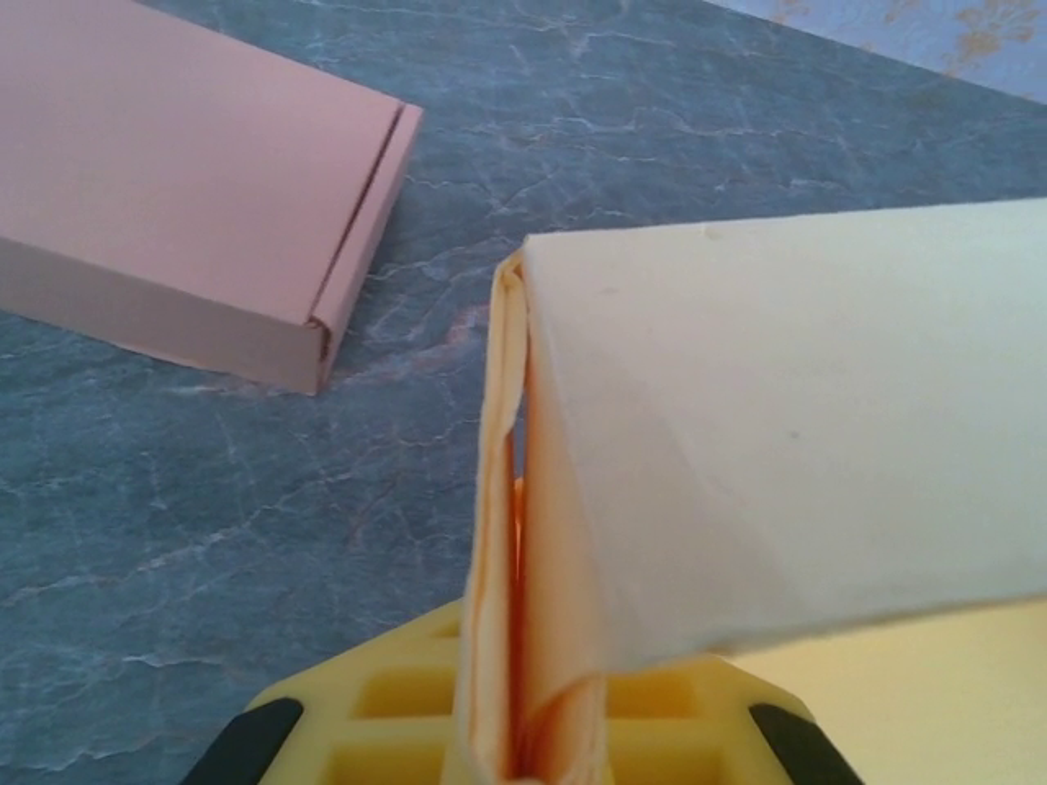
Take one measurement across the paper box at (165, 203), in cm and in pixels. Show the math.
Real size: about 11.0 cm
Opposite edges: (122, 346), (218, 35)
Size in the image = sqrt((218 - 122)^2 + (346 - 35)^2) = 325 px
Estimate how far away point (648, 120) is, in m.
0.334
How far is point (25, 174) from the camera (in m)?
0.174
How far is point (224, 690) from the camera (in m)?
0.169
